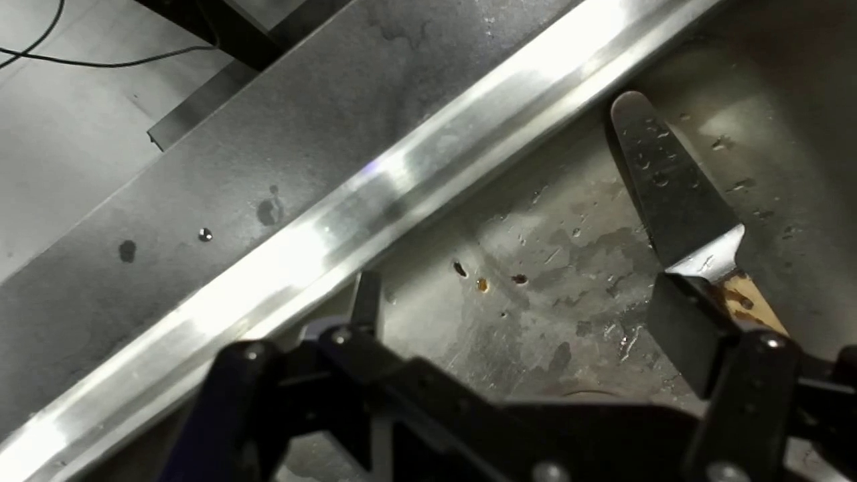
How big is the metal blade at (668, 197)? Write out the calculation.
Actual size: about 13.6 cm
Edges: (612, 120), (725, 276)
Apparent size = sqrt((725 - 612)^2 + (276 - 120)^2) = 193 px
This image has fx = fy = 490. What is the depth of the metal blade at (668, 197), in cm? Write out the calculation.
Distance = focal length * actual size / apparent size = 490 * 13.6 / 193 = 34.5 cm
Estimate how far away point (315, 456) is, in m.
0.37
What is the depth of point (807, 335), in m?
0.35
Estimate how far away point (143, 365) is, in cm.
21.9
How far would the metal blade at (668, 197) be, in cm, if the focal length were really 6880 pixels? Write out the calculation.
Distance = focal length * actual size / apparent size = 6880 * 13.6 / 193 = 484.8 cm
